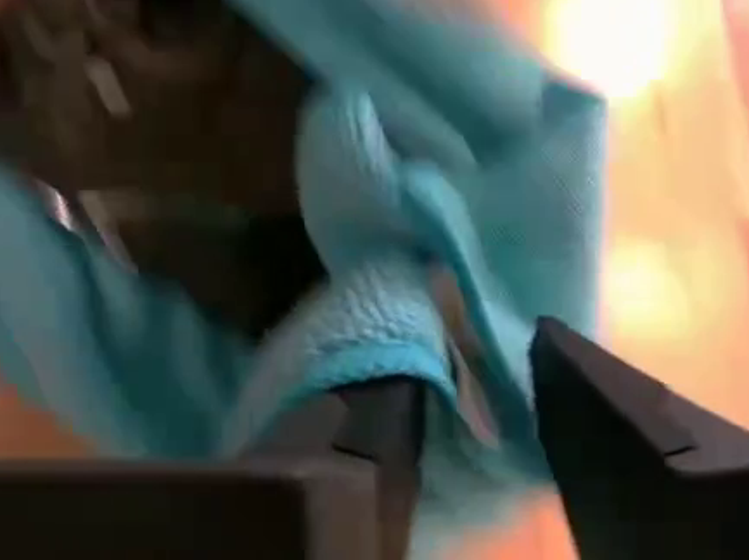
<question>How big a vertical shift, in the gripper's frame, aims the gripper at the turquoise cloth at (452, 140)? Give it in centimeters.</question>
<answer>It's 3.0cm up.</answer>
<question>Is the turquoise cloth at (452, 140) left or right of the gripper, and by how much? Give it in centimeters.</question>
<answer>Maybe 0.8cm left.</answer>
